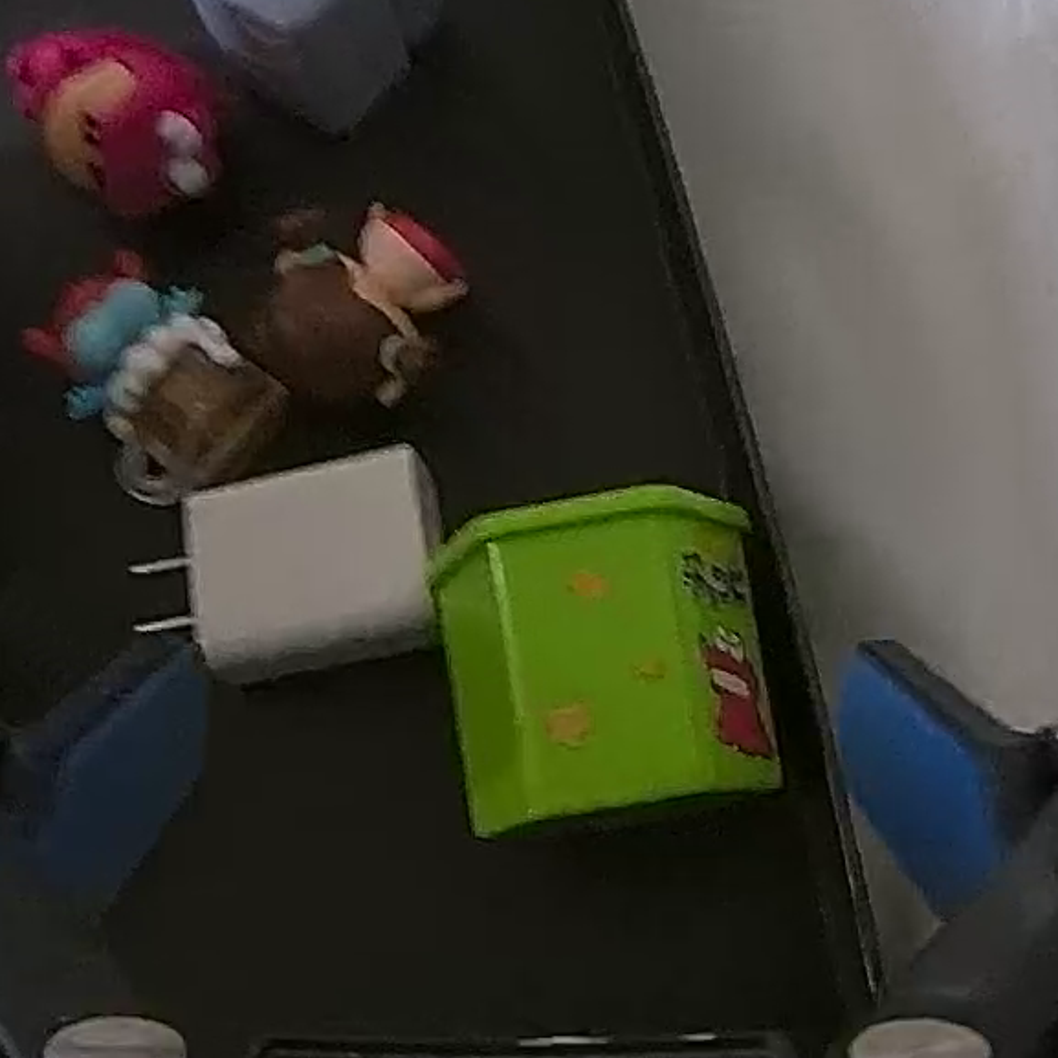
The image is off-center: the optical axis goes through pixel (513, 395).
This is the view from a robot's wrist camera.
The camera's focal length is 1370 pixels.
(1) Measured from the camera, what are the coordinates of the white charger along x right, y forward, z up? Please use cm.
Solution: -3.6, 23.5, -4.4
